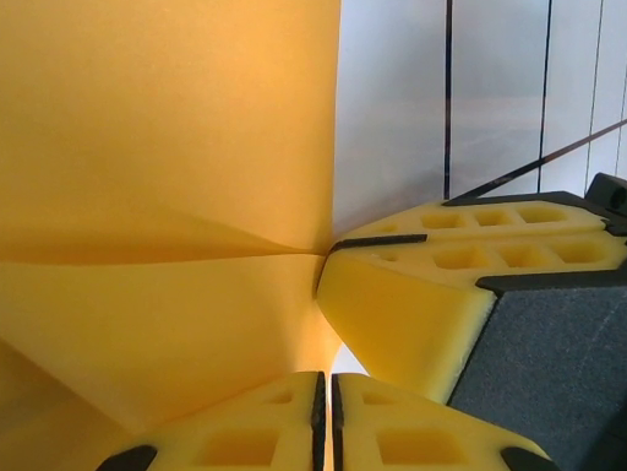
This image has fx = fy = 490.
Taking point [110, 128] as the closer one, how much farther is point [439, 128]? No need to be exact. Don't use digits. Eight centimetres.
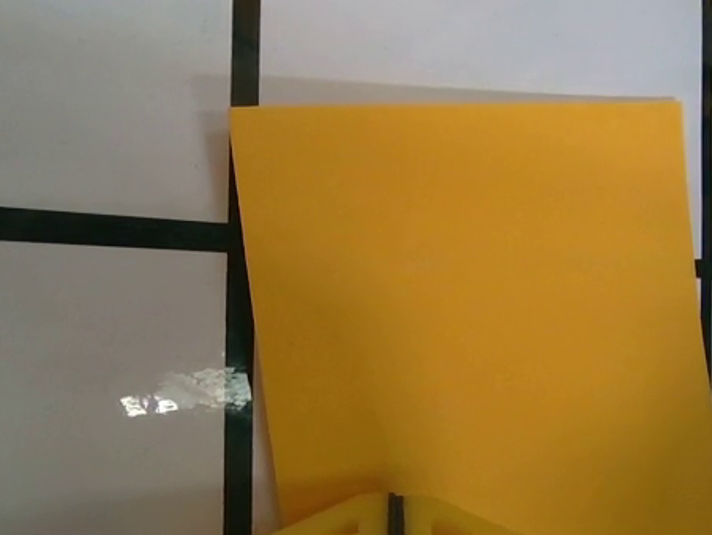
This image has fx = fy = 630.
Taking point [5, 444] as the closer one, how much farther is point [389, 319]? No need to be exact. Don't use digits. Two centimetres.
